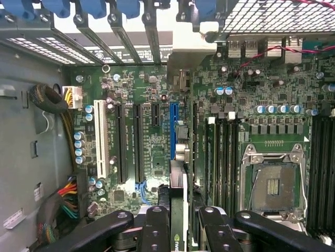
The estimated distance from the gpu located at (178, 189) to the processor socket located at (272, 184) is 16 centimetres.
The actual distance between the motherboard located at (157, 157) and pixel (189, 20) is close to 15 centimetres.
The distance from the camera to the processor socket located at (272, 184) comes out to 24 centimetres.
